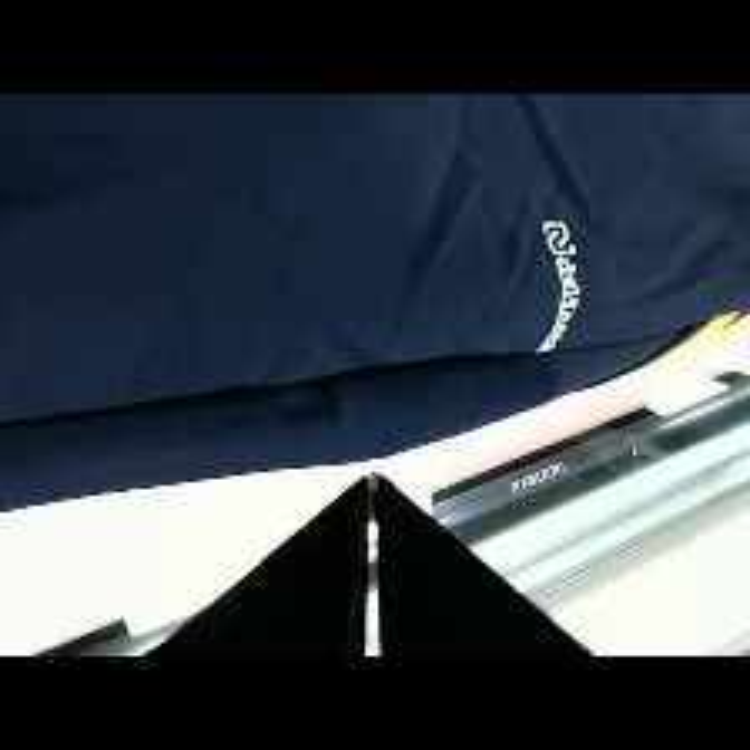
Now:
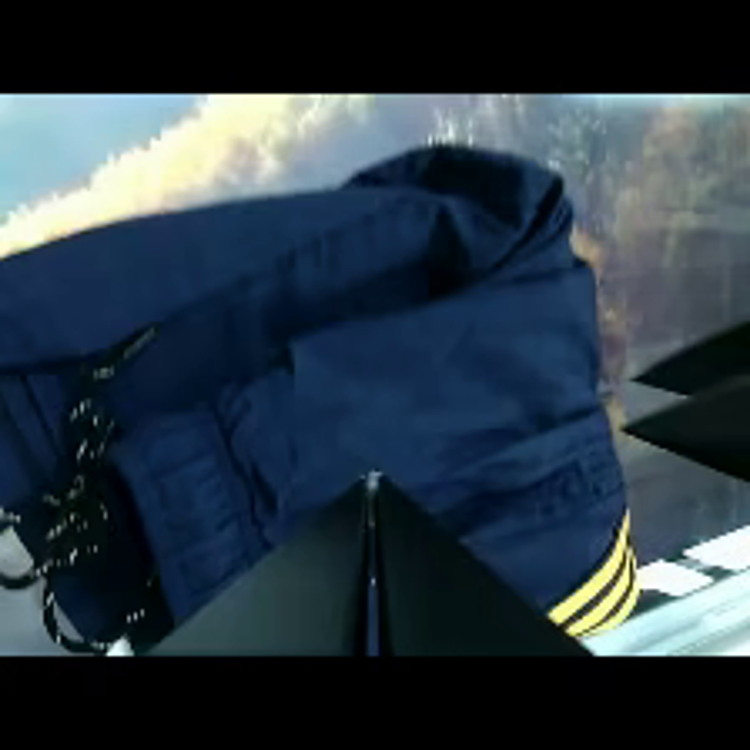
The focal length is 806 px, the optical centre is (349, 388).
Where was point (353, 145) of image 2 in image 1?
out of view
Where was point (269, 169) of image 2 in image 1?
out of view
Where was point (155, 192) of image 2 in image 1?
out of view
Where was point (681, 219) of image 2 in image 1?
out of view
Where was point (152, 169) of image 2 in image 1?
out of view
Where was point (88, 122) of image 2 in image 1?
out of view
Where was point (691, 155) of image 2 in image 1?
out of view
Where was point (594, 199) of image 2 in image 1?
out of view
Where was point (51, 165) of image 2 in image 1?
out of view
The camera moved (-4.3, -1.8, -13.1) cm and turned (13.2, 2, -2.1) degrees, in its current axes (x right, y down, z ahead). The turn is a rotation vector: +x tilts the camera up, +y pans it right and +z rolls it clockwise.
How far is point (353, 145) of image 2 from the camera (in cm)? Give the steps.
Same point in image 1: out of view, so can't triangulate
Estimated depth ≈ 36.0 cm
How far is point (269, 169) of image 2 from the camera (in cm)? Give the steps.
Same point in image 1: out of view, so can't triangulate
Estimated depth ≈ 34.1 cm
